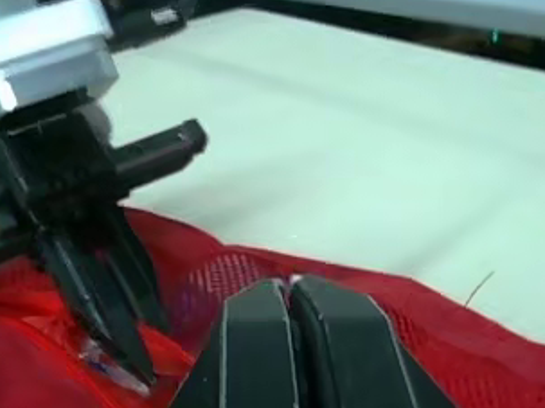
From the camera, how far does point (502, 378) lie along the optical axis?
0.266 meters

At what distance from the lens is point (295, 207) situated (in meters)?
0.405

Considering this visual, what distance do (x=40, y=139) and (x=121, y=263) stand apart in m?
0.055

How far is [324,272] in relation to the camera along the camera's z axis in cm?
32.5

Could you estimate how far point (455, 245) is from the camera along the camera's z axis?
36.8 centimetres

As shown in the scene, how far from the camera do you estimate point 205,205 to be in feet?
1.337

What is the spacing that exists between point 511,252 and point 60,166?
0.228m

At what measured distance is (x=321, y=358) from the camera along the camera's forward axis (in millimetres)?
72

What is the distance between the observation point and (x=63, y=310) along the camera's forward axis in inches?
10.54

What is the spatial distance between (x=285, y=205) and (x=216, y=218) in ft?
0.136

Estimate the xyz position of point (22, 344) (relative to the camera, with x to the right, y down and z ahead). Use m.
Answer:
(-0.096, 0.054, 0.260)

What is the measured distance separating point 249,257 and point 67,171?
10.3 cm

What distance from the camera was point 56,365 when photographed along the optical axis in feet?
0.826

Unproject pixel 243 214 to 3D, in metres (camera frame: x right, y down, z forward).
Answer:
(-0.017, 0.006, 0.398)

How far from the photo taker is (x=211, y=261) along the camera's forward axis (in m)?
0.320

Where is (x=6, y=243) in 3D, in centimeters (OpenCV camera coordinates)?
(-10.2, 1.5, 26.1)

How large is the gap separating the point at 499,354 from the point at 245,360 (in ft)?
0.754

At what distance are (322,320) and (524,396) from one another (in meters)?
0.208
